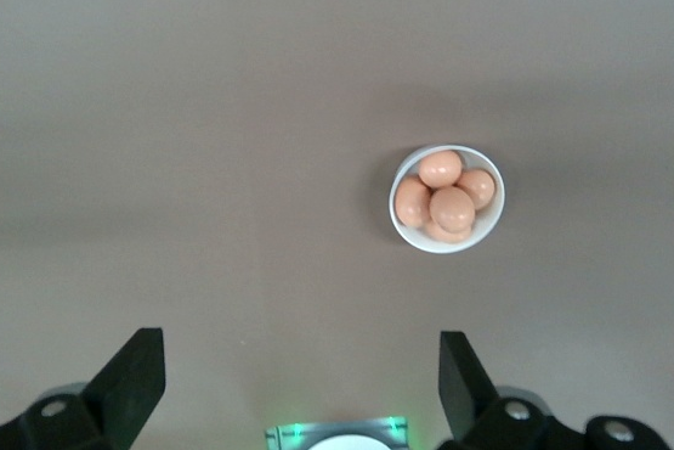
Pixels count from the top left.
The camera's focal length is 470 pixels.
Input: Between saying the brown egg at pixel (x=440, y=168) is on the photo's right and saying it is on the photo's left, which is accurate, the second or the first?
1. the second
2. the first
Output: 2
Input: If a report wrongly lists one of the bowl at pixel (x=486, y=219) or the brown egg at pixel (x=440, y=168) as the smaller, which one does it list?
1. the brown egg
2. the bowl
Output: 2
